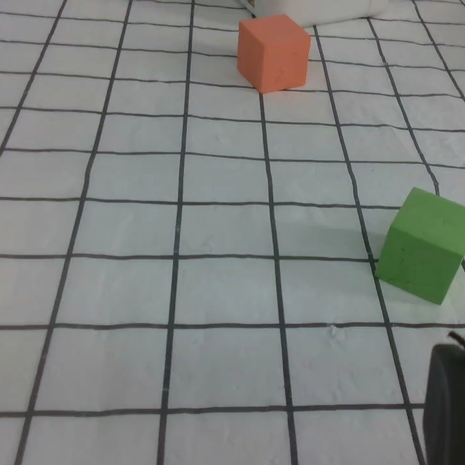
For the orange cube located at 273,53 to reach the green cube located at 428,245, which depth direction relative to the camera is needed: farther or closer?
Closer
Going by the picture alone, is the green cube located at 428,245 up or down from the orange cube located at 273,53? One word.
Down
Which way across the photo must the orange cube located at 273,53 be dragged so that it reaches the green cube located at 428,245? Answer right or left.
Right
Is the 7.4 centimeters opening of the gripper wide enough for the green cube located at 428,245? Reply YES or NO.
YES
